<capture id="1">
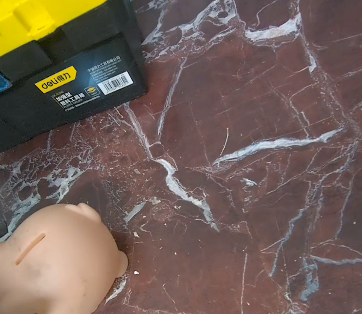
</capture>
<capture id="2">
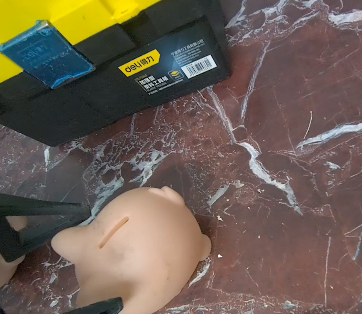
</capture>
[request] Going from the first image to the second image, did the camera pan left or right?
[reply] left
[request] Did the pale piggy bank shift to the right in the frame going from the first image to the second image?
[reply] yes
